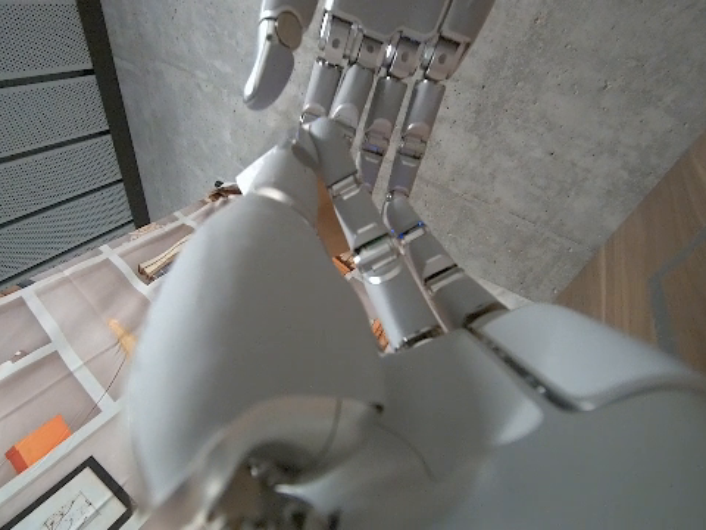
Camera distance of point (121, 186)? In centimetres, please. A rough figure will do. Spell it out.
One hundred thirty-one centimetres.
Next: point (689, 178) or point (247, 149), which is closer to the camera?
Point (689, 178).
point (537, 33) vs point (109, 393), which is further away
Point (537, 33).
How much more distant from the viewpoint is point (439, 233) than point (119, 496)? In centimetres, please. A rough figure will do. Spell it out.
Forty-six centimetres.
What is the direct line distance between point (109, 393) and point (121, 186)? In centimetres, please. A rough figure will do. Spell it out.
One hundred nineteen centimetres.
